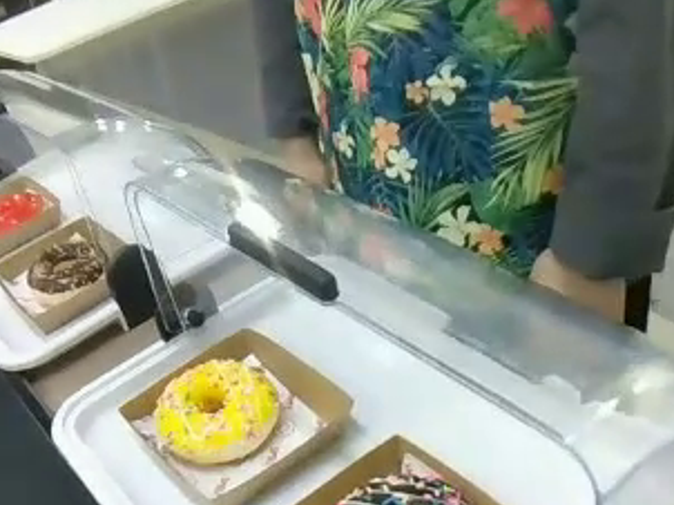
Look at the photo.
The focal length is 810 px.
Which way the yellow donut at (x=219, y=410) moves to reach the white tray at (x=1, y=327), left or right in the image: left.
Toward the yellow donut at (x=219, y=410), the white tray at (x=1, y=327) must move in the image in this vertical direction: down.
